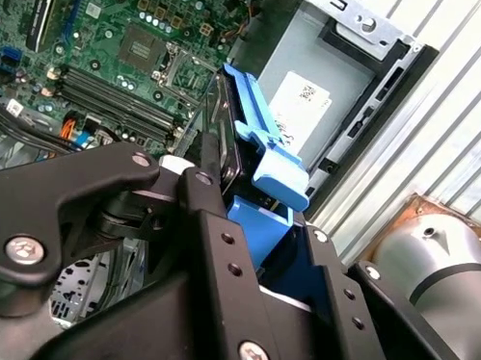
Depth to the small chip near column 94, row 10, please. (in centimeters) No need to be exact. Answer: 38 cm
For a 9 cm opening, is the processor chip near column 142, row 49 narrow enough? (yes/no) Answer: Yes
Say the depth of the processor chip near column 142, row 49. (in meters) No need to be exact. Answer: 0.40 m
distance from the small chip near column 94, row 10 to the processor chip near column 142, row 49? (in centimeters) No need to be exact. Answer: 6 cm
